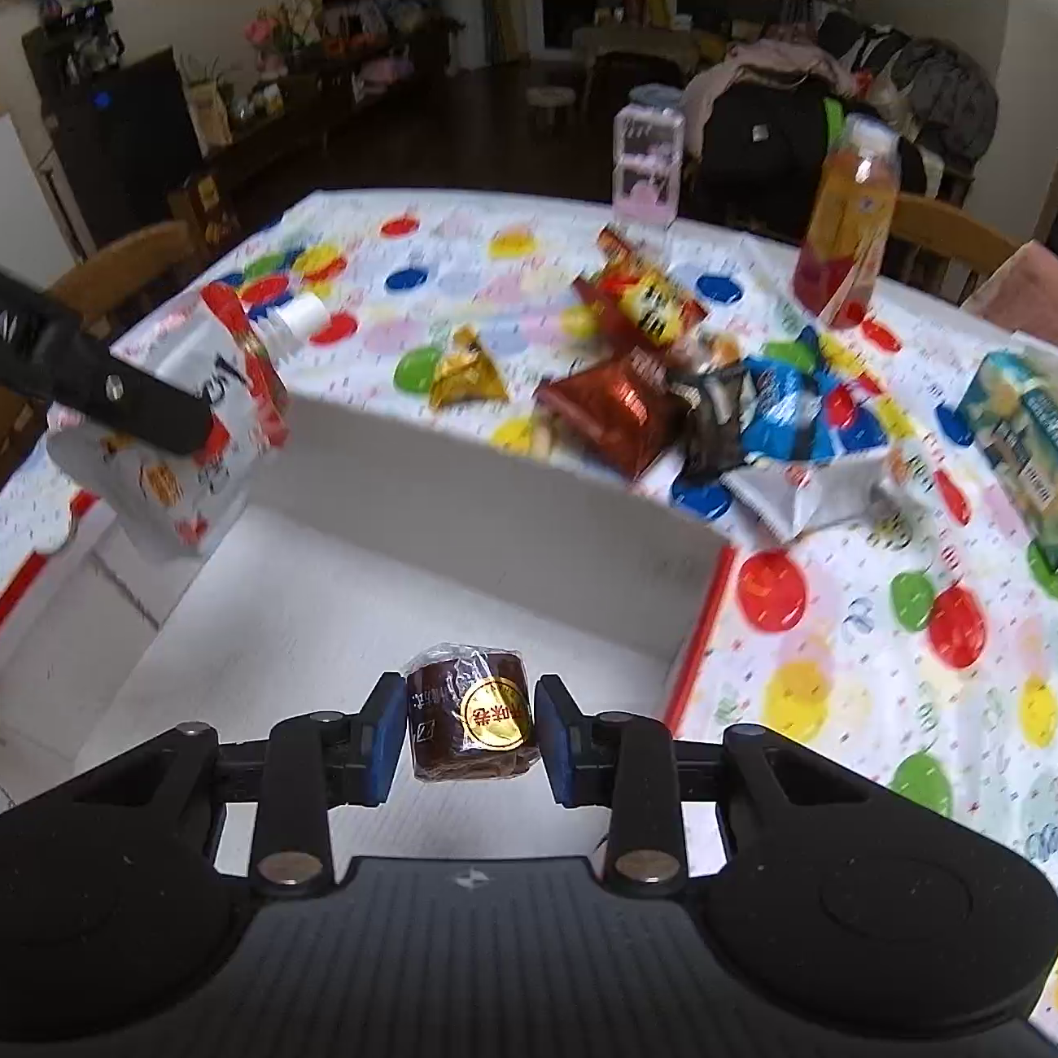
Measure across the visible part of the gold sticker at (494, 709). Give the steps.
Physical span ≈ 1.7 cm
Opposite edges: (494, 677), (494, 749)
Apparent span = 749 − 677 = 72 px
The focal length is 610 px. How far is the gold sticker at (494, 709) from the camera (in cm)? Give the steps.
Distance from the camera = focal length × physical span / apparent span = 610 × 1.7 / 72 = 14.4 cm
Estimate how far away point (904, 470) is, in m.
0.294
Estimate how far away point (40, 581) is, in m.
0.236
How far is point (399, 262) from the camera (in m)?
0.528
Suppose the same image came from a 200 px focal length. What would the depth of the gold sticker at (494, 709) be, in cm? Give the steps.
Distance from the camera = focal length × physical span / apparent span = 200 × 1.7 / 72 = 4.7 cm
